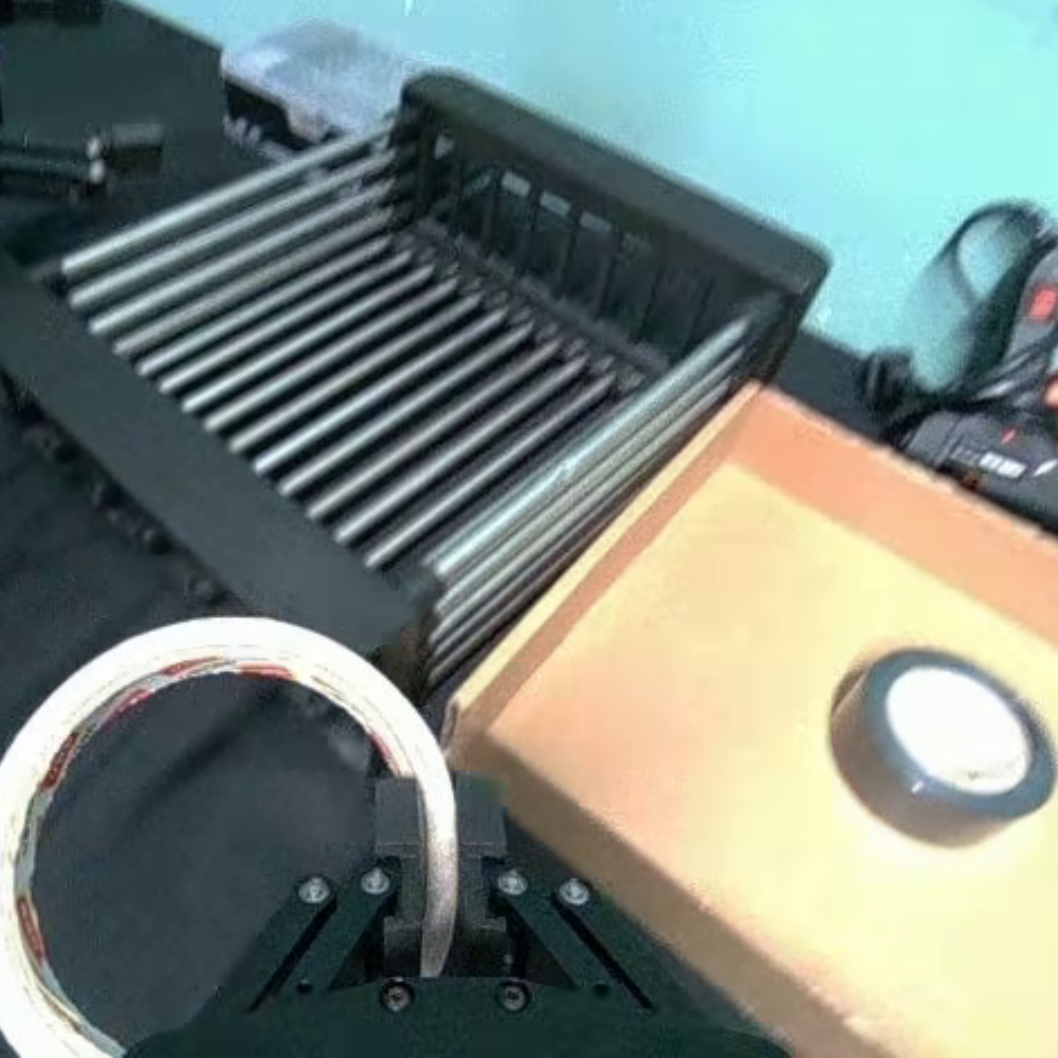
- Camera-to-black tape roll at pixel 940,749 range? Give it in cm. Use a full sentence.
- Relative to the camera, the black tape roll at pixel 940,749 sits at a depth of 27.4 centimeters.
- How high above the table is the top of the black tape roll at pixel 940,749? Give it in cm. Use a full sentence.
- The top of the black tape roll at pixel 940,749 is 2.9 centimeters above the table.
